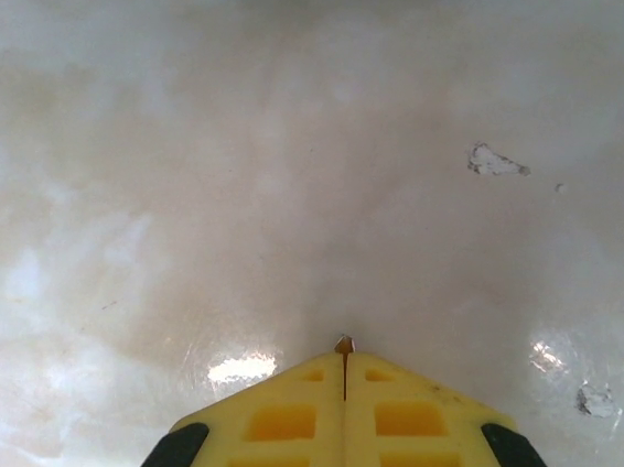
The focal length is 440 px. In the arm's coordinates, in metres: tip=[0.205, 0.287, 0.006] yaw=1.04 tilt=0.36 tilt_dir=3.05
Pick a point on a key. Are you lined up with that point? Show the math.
Key: pixel (344, 344)
Going straight down, the gripper lands at: (348, 372)
Error right in the image ~ -0.001 m
Error up in the image ~ 0.006 m
Image right, in the arm's axes = (cos(yaw), sin(yaw)) = (cos(1.04), sin(1.04)) = (0.506, 0.862)
Image up, in the arm's axes = (-sin(yaw), cos(yaw)) = (-0.862, 0.506)
Move = error right * image right + error up * image up = -0.001 * (0.506, 0.862) + 0.006 * (-0.862, 0.506) = (-0.006, 0.002) m
New position = tip + move = (0.205, 0.287) + (-0.006, 0.002) = (0.199, 0.289) m
Length of the move = sqrt((-0.006)**2 + 0.002**2) = 0.006 m
Lined up (within 0.02 m)? 0.006 < 0.02, so yes
